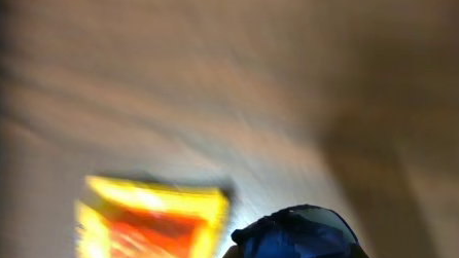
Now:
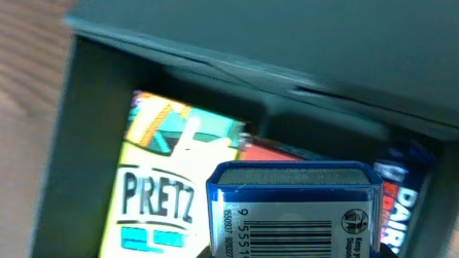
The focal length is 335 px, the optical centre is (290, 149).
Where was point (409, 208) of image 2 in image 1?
out of view
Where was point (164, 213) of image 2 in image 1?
out of view
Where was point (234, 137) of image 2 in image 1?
out of view
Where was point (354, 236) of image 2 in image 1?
moved
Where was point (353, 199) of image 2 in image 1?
moved
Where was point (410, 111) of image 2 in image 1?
out of view
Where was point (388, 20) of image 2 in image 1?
out of view
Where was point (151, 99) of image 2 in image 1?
out of view
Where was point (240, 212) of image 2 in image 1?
moved
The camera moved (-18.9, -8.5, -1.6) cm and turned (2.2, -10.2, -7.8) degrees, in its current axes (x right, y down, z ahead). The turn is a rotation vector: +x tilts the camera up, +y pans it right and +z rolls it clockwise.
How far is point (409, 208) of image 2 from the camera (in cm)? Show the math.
In image 1: out of view, so can't triangulate
Estimated depth: about 17.4 cm
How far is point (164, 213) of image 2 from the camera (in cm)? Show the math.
In image 1: out of view, so can't triangulate
Estimated depth: about 20.7 cm
